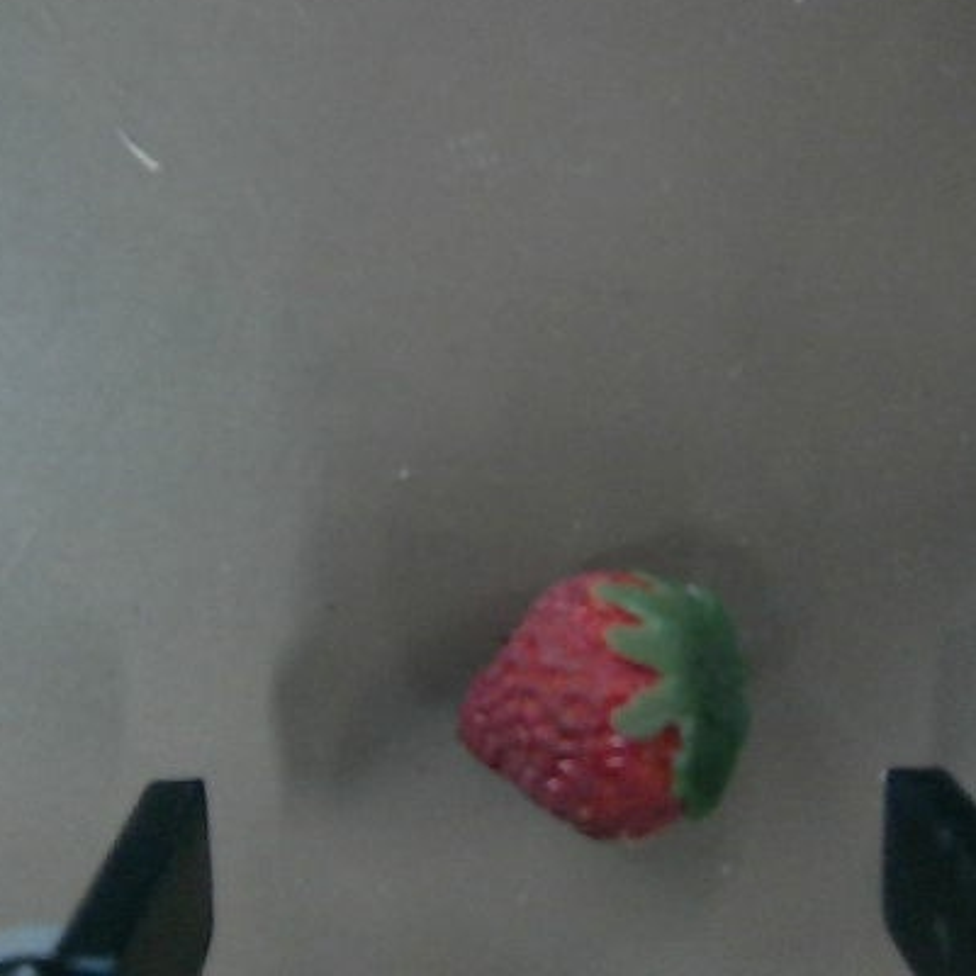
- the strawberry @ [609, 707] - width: 3.0 centimetres
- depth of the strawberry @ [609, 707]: 12.8 centimetres
